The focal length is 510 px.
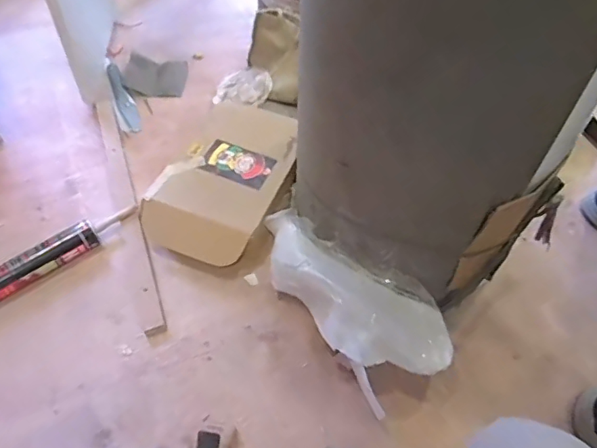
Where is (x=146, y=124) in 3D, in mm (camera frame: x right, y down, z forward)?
(-322, -211, 1088)

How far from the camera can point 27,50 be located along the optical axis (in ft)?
3.897

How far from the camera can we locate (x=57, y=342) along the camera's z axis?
797 mm

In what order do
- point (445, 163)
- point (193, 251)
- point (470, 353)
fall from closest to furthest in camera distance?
point (445, 163), point (470, 353), point (193, 251)

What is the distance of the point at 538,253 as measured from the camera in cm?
90.2

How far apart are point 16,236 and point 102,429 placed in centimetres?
40.3

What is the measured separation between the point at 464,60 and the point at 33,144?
35.04 inches

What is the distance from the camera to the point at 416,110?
0.551m

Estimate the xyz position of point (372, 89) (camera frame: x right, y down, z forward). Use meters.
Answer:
(0.082, -0.148, 0.560)

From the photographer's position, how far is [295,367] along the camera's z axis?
778 mm

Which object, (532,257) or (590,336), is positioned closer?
(590,336)

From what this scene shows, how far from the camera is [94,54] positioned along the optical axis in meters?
1.150

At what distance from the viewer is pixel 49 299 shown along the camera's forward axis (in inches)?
33.06

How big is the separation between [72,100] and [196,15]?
400mm

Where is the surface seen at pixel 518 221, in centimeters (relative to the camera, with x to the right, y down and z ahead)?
(29.0, -0.3, 66.9)

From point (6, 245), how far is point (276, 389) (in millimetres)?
543

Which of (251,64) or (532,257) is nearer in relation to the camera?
(532,257)

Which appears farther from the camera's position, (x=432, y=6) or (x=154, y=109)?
(x=154, y=109)

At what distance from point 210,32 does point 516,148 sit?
95.6 cm

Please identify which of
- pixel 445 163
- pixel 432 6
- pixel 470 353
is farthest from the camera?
pixel 470 353

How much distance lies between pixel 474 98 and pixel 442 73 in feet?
0.133

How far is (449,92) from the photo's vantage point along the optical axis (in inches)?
20.27

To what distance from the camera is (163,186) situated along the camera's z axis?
0.878m
